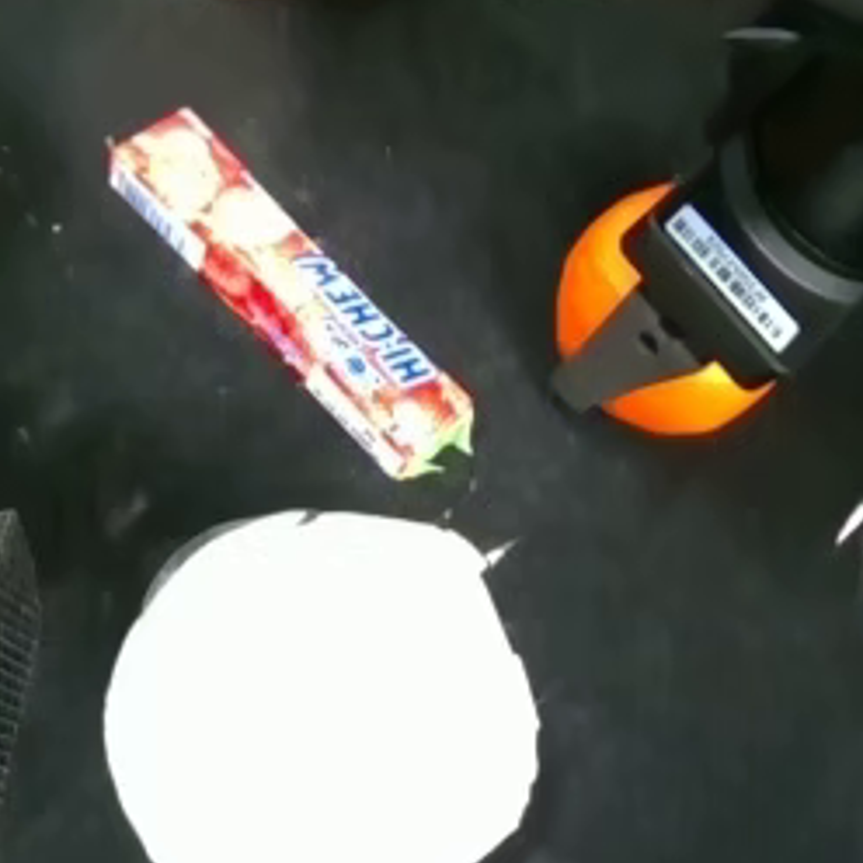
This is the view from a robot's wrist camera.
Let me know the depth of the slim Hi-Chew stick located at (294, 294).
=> 32.0 cm
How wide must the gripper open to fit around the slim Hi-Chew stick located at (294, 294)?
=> 3.0 cm
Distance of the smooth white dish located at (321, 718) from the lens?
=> 26.9 cm
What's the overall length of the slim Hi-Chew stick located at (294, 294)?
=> 13.0 cm
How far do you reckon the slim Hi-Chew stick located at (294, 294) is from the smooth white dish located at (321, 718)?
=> 12.5 cm
